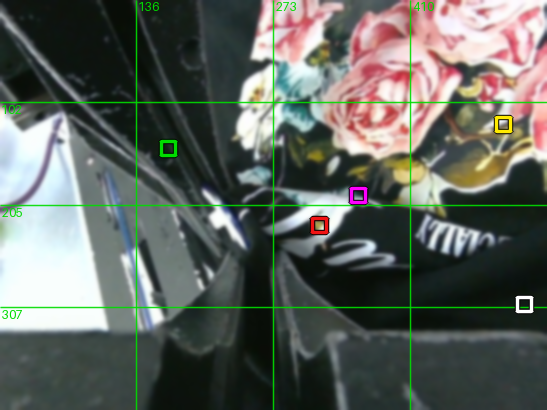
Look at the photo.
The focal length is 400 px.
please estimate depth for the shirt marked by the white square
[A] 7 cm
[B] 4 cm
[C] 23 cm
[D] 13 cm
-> D
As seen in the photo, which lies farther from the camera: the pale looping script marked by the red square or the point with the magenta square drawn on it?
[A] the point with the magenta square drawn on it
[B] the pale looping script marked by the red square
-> A
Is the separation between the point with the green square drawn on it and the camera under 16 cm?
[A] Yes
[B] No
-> A
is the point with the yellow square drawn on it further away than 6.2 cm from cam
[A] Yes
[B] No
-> A
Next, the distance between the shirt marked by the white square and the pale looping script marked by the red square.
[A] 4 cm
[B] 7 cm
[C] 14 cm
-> B
